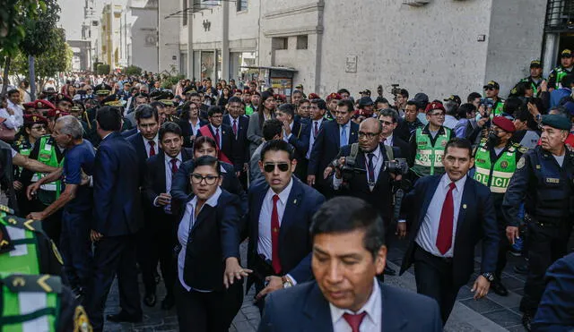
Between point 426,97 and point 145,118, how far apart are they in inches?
286

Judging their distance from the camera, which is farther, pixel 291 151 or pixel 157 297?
pixel 157 297

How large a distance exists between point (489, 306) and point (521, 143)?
2.57 metres

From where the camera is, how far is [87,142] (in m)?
5.22

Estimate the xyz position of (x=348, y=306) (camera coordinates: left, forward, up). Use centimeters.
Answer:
(-23, 191, -52)

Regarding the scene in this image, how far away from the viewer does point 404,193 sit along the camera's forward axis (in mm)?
5473

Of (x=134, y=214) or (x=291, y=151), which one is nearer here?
(x=291, y=151)

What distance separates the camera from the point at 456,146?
441cm

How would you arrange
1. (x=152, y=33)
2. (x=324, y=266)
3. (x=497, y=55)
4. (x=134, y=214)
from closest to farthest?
(x=324, y=266)
(x=134, y=214)
(x=497, y=55)
(x=152, y=33)

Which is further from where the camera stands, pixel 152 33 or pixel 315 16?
pixel 152 33

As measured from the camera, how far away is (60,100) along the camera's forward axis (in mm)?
9500

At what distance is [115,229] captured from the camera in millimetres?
4805

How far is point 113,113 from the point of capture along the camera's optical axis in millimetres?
4949

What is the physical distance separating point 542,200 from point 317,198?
2.65 meters

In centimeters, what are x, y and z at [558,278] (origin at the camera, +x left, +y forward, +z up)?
(-131, 250, -55)

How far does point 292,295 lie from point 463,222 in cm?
259

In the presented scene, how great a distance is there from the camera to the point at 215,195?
3951 millimetres

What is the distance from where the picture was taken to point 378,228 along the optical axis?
196 centimetres

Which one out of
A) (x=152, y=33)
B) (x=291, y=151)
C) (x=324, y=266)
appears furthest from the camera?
(x=152, y=33)

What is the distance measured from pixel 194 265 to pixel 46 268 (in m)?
1.44

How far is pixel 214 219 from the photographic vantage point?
3877 millimetres

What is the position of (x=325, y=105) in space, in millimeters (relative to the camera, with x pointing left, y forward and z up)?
(-682, 9273, 1091)

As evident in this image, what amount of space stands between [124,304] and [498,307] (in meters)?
4.03
